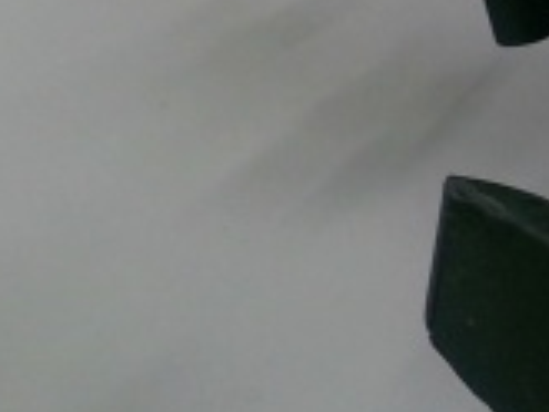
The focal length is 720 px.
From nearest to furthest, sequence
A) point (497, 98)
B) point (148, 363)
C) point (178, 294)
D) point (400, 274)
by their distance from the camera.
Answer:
point (148, 363)
point (178, 294)
point (400, 274)
point (497, 98)

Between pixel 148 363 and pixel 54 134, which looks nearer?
pixel 148 363

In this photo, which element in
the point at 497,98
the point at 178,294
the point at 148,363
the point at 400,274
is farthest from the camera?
the point at 497,98

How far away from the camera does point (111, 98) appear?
0.324 metres

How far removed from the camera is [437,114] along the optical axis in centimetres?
36.8

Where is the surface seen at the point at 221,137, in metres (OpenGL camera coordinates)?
(-0.024, 0.030, -0.321)

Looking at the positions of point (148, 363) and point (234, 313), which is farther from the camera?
point (234, 313)

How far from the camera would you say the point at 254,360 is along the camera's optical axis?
245 millimetres

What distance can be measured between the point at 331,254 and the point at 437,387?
2.34 inches

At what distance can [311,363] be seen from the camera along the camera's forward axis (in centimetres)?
25.0

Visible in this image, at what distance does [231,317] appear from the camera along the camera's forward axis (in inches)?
10.03

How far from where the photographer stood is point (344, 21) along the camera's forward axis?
0.413 metres

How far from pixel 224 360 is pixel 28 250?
0.079 meters

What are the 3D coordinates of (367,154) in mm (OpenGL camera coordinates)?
(39, 23, -335)

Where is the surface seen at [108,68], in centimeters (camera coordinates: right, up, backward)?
(-7.9, 6.6, -33.8)

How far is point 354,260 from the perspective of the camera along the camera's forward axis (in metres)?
0.288

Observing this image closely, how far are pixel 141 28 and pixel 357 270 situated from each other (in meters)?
0.173

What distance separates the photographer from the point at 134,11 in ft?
1.243

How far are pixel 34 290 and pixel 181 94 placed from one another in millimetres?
132

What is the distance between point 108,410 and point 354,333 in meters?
0.091

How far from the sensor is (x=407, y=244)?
11.88 inches

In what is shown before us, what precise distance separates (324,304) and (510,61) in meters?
0.212
